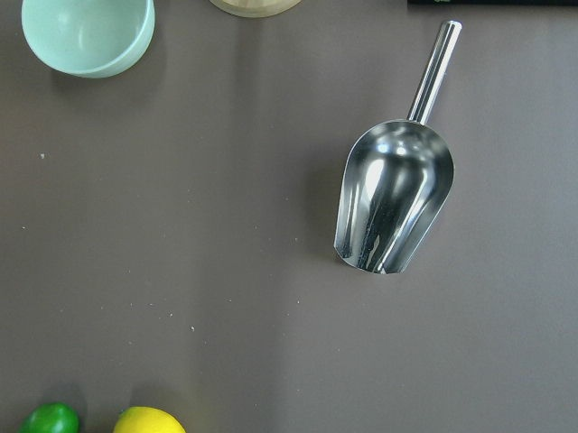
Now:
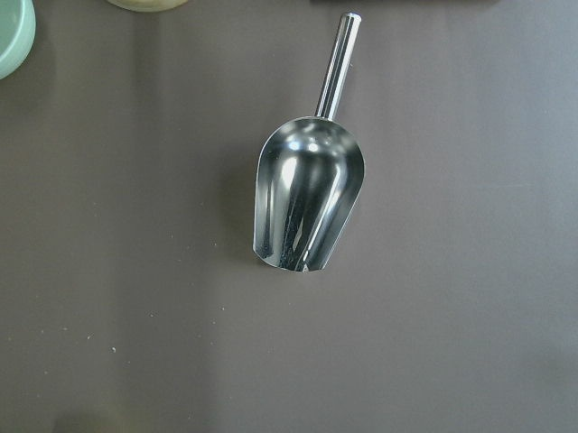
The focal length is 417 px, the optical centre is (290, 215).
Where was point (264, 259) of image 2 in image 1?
[342, 257]
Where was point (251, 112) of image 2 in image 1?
[341, 114]
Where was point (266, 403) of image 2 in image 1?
[332, 401]
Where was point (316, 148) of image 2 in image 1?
[404, 152]
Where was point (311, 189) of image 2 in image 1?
[395, 193]
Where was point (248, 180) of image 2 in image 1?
[334, 179]
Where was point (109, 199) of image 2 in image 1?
[202, 188]
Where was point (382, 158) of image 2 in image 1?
[471, 167]
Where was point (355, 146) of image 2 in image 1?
[445, 151]
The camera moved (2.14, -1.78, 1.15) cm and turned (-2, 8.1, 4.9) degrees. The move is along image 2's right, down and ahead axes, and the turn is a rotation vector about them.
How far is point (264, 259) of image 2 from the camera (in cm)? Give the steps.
Same point in image 1: (342, 257)
Lens distortion: small
Corrected for the turn = (342, 257) rotated by (2, -8.1, -4.9) degrees = (286, 240)
Disparity in x = 286 − 264 = 22 px
Pixels from centre = 286 − 290 = -4 px
Depth = (focal length × move right − pixels from centre × move ahead) ÷ disparity = (417 × 2.14 − (-4) × 1.15) ÷ 22 = (892.38 − (-4.6)) ÷ 22 = 896.98 ÷ 22 = 40.8 cm
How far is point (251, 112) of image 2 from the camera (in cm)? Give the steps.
Same point in image 1: (341, 114)
Lens distortion: small
Corrected for the turn = (341, 114) rotated by (2, -8.1, -4.9) degrees = (273, 98)
Disparity in x = 273 − 251 = 22 px
Pixels from centre = 273 − 290 = -17 px
Depth = (focal length × move right − pixels from centre × move ahead) ÷ disparity = (417 × 2.14 − (-17) × 1.15) ÷ 22 = (892.38 − (-19.55)) ÷ 22 = 911.93 ÷ 22 = 41.5 cm
